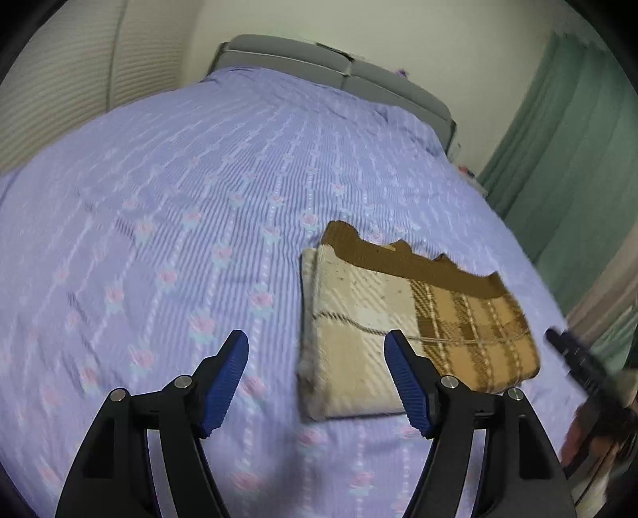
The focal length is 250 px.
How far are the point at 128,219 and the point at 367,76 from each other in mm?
1761

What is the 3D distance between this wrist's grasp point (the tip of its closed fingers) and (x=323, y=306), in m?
0.08

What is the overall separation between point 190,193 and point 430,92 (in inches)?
82.26

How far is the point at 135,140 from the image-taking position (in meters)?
0.36

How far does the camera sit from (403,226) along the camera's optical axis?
39.9 cm

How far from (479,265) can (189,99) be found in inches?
40.15

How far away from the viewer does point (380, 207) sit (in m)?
0.41

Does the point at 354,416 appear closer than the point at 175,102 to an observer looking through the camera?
Yes

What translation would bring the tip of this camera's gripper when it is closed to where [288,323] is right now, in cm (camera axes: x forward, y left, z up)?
(9.6, 2.5, -1.4)

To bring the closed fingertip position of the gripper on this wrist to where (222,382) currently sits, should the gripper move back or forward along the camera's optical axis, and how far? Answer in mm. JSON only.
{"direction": "back", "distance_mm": 52}

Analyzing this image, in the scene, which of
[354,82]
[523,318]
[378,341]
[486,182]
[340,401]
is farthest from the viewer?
[486,182]

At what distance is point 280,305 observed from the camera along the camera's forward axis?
23.6cm

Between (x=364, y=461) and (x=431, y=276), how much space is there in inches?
9.79

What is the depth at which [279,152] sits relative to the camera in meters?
0.46

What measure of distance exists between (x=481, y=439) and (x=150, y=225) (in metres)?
0.48

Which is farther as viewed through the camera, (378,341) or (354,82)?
(354,82)

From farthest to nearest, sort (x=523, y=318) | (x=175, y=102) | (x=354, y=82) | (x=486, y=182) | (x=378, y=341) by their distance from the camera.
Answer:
1. (x=486, y=182)
2. (x=354, y=82)
3. (x=175, y=102)
4. (x=523, y=318)
5. (x=378, y=341)

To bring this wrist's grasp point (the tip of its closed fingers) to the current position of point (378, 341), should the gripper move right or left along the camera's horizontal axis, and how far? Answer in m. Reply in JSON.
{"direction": "right", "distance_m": 0.058}

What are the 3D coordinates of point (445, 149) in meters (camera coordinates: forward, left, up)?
(1.544, -1.000, 0.944)

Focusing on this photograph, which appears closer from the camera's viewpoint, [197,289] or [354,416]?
[354,416]

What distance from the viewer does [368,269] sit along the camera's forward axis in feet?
0.92

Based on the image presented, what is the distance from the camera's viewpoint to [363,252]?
294mm

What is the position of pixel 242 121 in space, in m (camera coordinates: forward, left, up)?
(0.543, 0.195, 0.395)

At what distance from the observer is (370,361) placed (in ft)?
0.64

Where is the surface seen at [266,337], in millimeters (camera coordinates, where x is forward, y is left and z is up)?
(212, 44, -60)

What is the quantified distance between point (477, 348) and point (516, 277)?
42.9 centimetres

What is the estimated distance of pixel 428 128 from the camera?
1108mm
